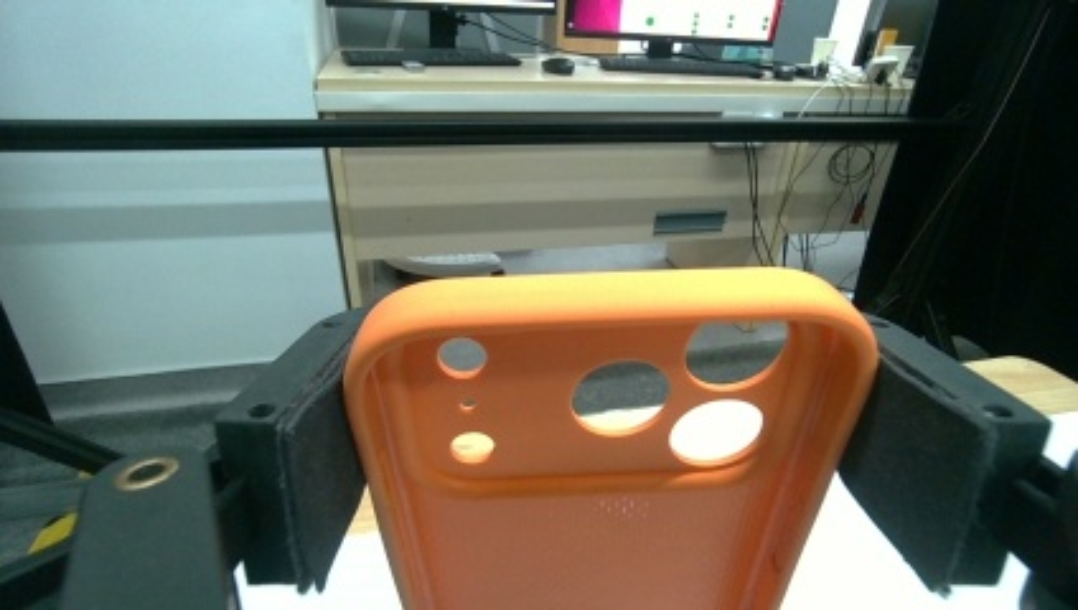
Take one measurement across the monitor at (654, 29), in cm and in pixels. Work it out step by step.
Physical size ≈ 63.7 cm
Edge pixels: (565, 29), (776, 29)
Apparent size = 776 - 565 = 211 px
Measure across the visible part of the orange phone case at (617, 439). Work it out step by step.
Physical size ≈ 6.9 cm
Edge pixels: (357, 439), (845, 439)
Apparent size = 845 - 357 = 488 px
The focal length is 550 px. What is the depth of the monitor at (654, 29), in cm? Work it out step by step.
Distance from the camera = focal length × physical size / apparent size = 550 × 63.7 / 211 = 166.0 cm
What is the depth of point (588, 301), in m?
0.067
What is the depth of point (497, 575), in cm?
9.7
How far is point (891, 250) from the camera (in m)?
1.362
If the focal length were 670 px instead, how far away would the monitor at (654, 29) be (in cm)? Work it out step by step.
Distance from the camera = focal length × physical size / apparent size = 670 × 63.7 / 211 = 202.3 cm
